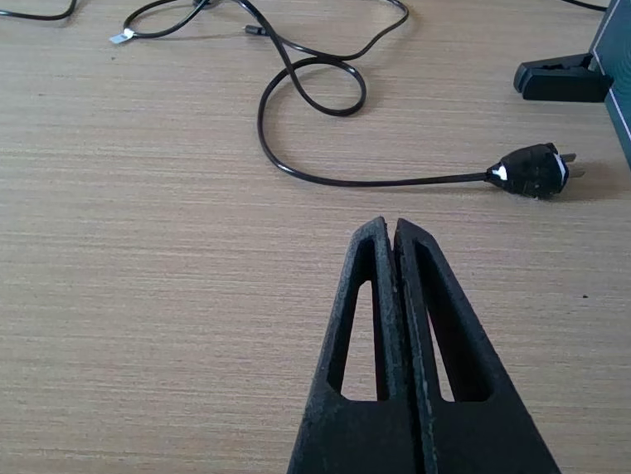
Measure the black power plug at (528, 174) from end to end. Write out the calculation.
Physical size ≈ 5.2 cm
Edges: (493, 184), (567, 164)
Size in pixels = √((567 - 493)² + (184 - 164)²) = 77 px
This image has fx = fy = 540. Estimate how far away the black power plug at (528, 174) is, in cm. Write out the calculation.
Depth = focal length · physical size / size in pixels = 540 · 5.2 / 77 = 36.5 cm
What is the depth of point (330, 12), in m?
0.47
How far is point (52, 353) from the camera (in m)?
0.27
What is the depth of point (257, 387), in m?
0.27
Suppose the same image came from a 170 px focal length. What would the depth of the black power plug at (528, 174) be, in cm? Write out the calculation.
Depth = focal length · physical size / size in pixels = 170 · 5.2 / 77 = 11.5 cm
